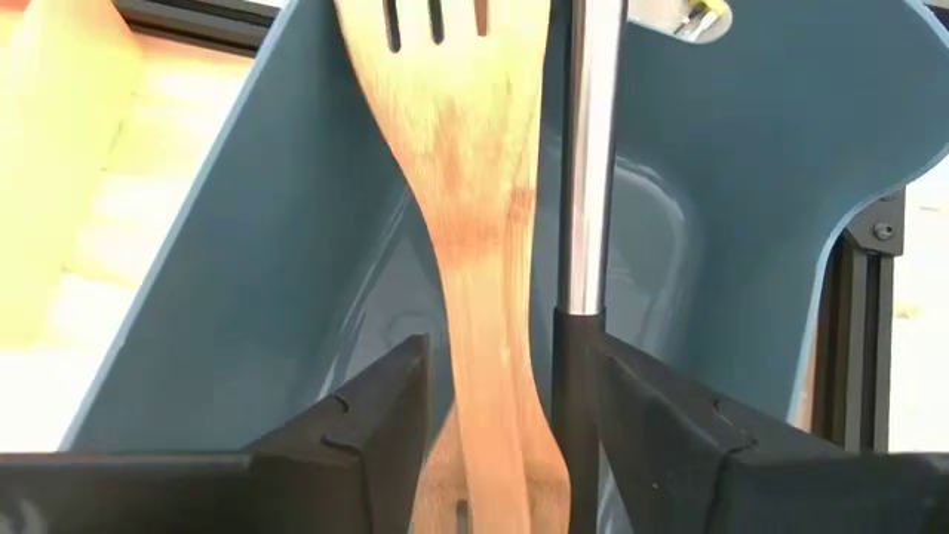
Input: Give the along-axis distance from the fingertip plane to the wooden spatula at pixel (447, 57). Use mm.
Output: 39 millimetres forward.
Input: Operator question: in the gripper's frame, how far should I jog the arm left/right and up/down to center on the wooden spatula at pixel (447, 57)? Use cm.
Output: It's 1.6 centimetres left and 6.4 centimetres up in the gripper's frame.
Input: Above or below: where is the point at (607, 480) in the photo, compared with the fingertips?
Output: In the photo, the point at (607, 480) is below the fingertips.
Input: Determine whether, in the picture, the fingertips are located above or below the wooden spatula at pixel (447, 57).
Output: The fingertips appear below the wooden spatula at pixel (447, 57) in the picture.
